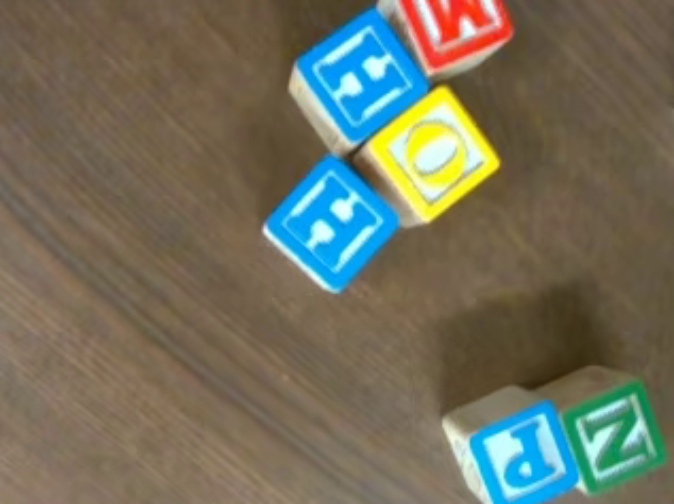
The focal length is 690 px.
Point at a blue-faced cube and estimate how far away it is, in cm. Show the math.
Position in the image: (332, 224)
Opposite edges: (294, 189), (368, 260)
Size in pixels = √((368 - 294)² + (260 - 189)²) = 103 px
Actual size ≈ 3.0 cm
Distance from the camera = focal length × actual size / size in pixels = 690 × 3.0 / 103 = 20.1 cm
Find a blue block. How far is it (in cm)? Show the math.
Position in the image: (526, 464)
Opposite edges: (483, 480), (566, 441)
Size in pixels = √((566 - 483)² + (480 - 441)²) = 92 px
Actual size ≈ 2.9 cm
Distance from the camera = focal length × actual size / size in pixels = 690 × 2.9 / 92 = 21.8 cm
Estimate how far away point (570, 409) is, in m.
0.220
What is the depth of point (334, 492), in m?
0.240
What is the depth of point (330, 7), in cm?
23.2
